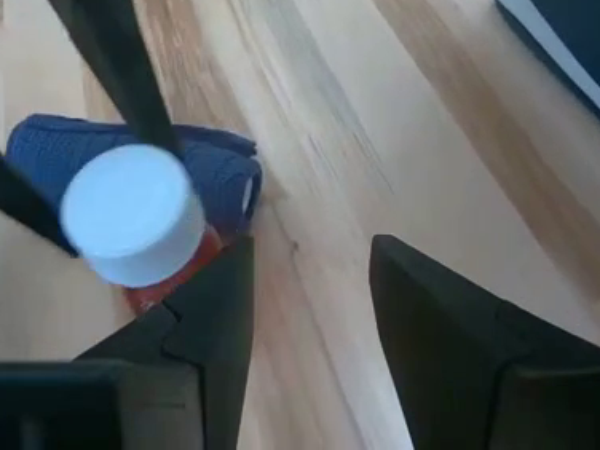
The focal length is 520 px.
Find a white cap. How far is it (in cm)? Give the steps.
Pixel: (131, 216)
Endpoints: (101, 154), (164, 280)
Apparent size = √((164 - 101)² + (280 - 154)²) = 141 px
Real size ≈ 3.4 cm
Depth = focal length × real size / apparent size = 520 × 3.4 / 141 = 12.5 cm
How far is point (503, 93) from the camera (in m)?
0.264
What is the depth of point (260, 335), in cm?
20.2
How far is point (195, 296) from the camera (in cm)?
7.6
